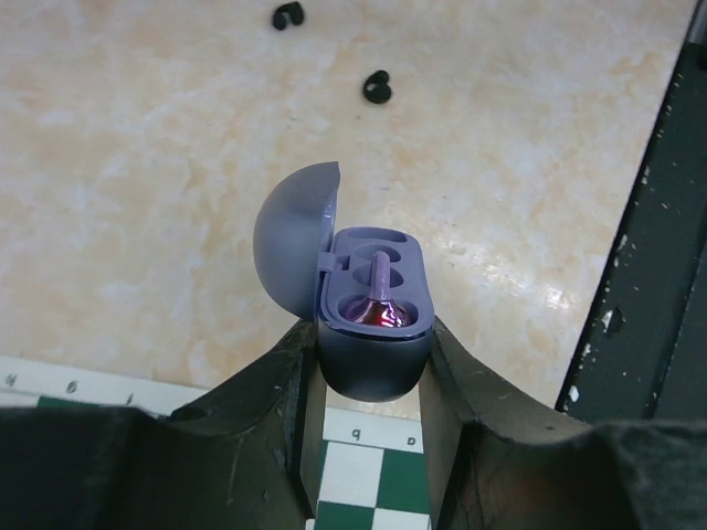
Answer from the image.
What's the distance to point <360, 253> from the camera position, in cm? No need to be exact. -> 13 cm.
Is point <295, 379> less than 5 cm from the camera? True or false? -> False.
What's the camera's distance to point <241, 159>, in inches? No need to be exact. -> 14 in.
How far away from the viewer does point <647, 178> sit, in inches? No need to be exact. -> 15 in.
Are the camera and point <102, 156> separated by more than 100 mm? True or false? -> True.
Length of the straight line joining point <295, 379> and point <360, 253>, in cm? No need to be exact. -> 5 cm.
